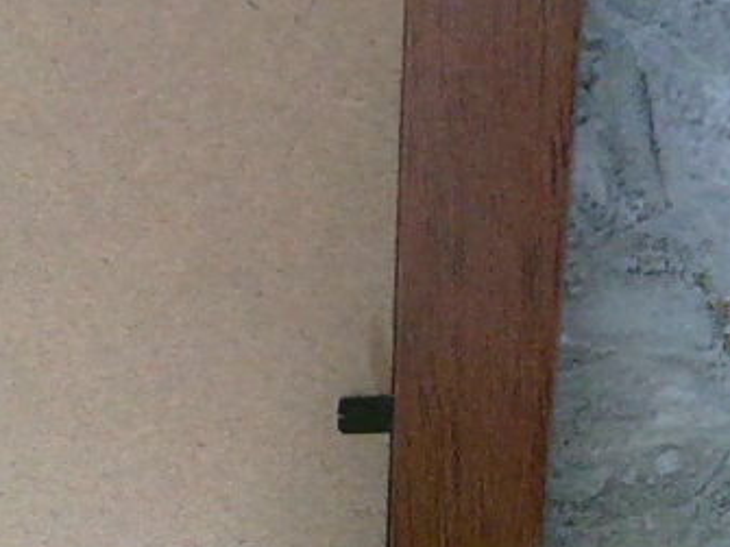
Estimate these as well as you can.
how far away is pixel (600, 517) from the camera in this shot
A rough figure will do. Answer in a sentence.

The scene depth at pixel (600, 517) is 9 centimetres.

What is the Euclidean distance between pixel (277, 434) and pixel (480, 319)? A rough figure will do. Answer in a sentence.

The distance separating pixel (277, 434) and pixel (480, 319) is roughly 3 centimetres.

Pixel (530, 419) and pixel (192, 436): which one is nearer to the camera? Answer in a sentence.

In the depth comparison of pixel (530, 419) and pixel (192, 436), the closer one is pixel (530, 419).

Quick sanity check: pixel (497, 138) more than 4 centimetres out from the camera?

yep

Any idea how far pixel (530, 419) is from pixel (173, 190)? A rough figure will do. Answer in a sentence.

Pixel (530, 419) and pixel (173, 190) are 5 centimetres apart.

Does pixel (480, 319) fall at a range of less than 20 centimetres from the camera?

yep

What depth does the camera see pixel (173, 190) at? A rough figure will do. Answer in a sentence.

As far as I can tell, pixel (173, 190) is 10 centimetres from the camera.

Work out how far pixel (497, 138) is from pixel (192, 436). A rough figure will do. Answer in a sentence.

Pixel (192, 436) lies at a distance from pixel (497, 138) of about 5 centimetres.

